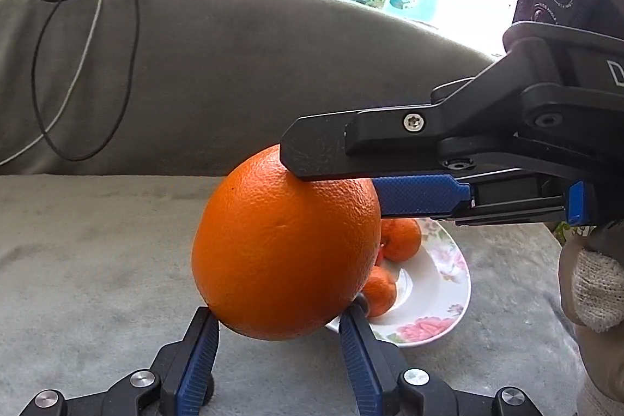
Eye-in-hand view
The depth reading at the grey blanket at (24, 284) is 19cm.
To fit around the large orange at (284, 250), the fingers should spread 6cm.
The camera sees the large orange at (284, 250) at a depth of 9cm.
